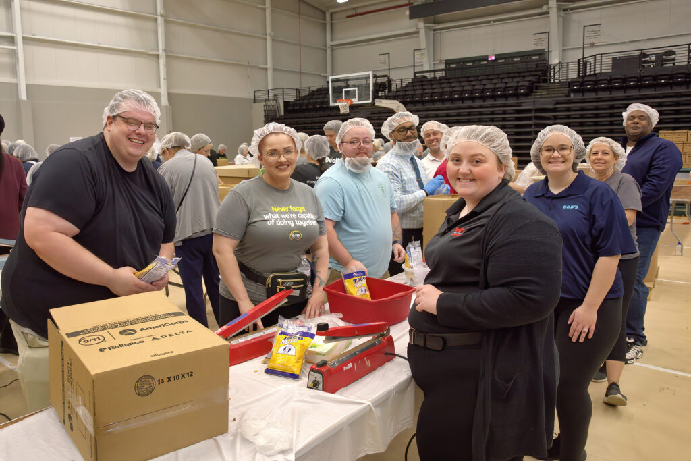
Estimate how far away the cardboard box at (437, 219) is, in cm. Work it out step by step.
Endpoints: (458, 196), (424, 253)
Real span ≈ 41.0 cm
Apparent span = √((458 - 424)² + (253 - 196)²) = 66 px
Focal length ≈ 470 px
Distance from the camera = focal length × real span / apparent span = 470 × 41.0 / 66 = 292.0 cm
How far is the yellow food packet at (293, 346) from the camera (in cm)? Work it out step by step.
Endpoints: (300, 321), (281, 376)
Real span ≈ 18.5 cm
Apparent span = √((300 - 281)² + (376 - 321)²) = 58 px
Distance from the camera = focal length × real span / apparent span = 470 × 18.5 / 58 = 149.9 cm
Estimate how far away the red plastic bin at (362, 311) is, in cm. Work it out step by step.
Endpoints: (324, 288), (414, 291)
Real span ≈ 35.7 cm
Apparent span = √((414 - 324)² + (291 - 288)²) = 90 px
Distance from the camera = focal length × real span / apparent span = 470 × 35.7 / 90 = 186.4 cm
